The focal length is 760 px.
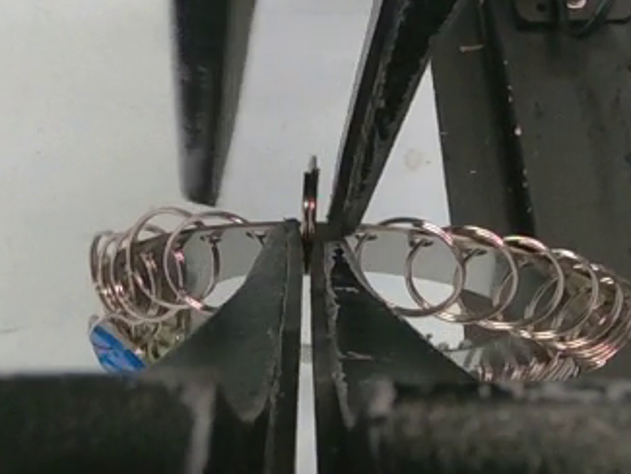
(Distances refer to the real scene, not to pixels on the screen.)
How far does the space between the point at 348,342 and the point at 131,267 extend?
88 millimetres

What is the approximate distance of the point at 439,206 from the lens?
399mm

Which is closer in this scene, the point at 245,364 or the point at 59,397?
the point at 59,397

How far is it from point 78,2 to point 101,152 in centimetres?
10.2

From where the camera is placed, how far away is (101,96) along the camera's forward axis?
0.42 meters

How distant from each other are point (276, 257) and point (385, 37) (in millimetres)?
39

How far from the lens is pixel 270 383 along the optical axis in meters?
0.08

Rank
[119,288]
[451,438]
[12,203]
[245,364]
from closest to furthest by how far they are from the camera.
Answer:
[451,438], [245,364], [119,288], [12,203]

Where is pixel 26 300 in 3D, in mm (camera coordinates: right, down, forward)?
(-143, 31, 380)

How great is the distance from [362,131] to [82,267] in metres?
0.29

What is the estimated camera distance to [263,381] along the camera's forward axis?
0.08 m

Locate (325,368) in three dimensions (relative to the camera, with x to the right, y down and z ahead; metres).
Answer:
(0.001, 0.014, 0.085)

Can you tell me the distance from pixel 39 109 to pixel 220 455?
407 millimetres

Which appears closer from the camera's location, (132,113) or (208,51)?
(208,51)

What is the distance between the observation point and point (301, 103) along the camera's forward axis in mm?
419

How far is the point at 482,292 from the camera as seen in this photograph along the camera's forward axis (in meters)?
0.17

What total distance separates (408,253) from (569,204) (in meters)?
0.26

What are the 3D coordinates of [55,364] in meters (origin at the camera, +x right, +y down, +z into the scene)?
(-0.124, 0.060, 0.370)

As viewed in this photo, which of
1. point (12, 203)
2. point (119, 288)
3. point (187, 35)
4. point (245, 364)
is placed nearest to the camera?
point (245, 364)

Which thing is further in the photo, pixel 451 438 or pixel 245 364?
pixel 245 364

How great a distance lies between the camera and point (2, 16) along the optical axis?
1.429 feet

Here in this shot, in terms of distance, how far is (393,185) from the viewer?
40.3cm

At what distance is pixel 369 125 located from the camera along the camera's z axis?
4.67 inches
